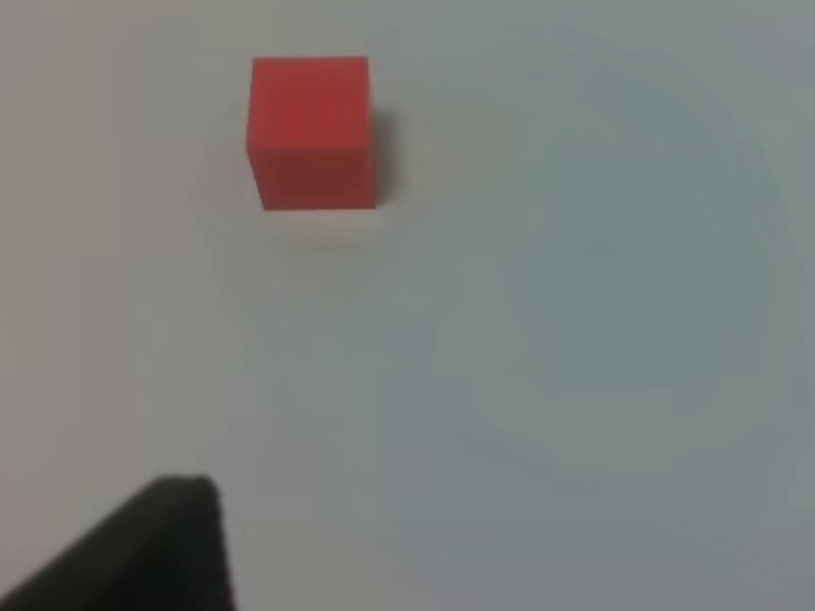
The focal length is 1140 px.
fingertip-to-red cube lateral offset:
Left by 7.9 cm
jaw tips to the red cube forward along the approach axis:
28.2 cm
